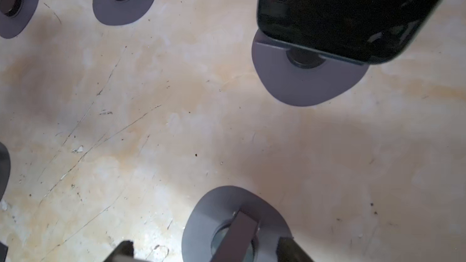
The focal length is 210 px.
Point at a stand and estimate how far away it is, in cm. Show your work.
Pixel: (304, 78)
Opposite edges: (252, 60), (346, 90)
Apparent size = √((346 - 252)² + (90 - 60)²) = 99 px
True size ≈ 7.4 cm
Depth = focal length · true size / apparent size = 210 · 7.4 / 99 = 15.7 cm
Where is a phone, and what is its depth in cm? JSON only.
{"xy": [348, 7], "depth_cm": 9.2}
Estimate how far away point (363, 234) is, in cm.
14.1
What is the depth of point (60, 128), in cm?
22.9
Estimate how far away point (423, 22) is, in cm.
8.3
